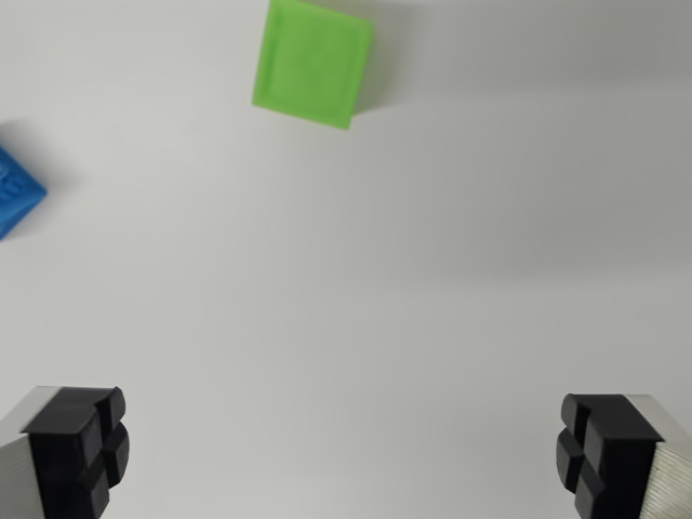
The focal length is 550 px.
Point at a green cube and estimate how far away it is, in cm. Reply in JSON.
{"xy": [316, 48], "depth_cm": 27.8}
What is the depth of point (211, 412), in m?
0.41
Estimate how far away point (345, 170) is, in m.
0.35
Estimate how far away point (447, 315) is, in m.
0.39
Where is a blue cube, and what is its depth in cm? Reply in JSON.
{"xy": [23, 194], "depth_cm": 33.4}
